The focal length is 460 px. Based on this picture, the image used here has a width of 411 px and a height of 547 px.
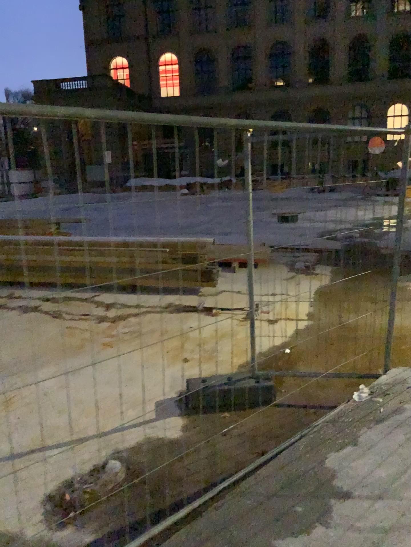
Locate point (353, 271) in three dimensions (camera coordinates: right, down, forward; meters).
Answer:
(0.97, 0.03, 2.98)

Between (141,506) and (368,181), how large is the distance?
232 centimetres

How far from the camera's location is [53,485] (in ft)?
8.41

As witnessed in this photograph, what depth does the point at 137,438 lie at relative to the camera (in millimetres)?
3059

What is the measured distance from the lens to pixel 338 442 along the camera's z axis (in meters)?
2.55

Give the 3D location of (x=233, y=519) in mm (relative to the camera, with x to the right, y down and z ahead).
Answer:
(130, 1139, 2057)

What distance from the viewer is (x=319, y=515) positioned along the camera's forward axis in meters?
2.04

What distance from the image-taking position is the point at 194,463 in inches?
103

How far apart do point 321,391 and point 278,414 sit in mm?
424

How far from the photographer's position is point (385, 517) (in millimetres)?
2004

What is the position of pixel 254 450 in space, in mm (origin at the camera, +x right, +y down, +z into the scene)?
(303, 1111, 2754)

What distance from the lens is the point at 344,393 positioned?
3262 mm

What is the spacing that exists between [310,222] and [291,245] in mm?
183

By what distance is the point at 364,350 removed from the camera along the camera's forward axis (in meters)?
3.26

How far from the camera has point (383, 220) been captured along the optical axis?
2.97m
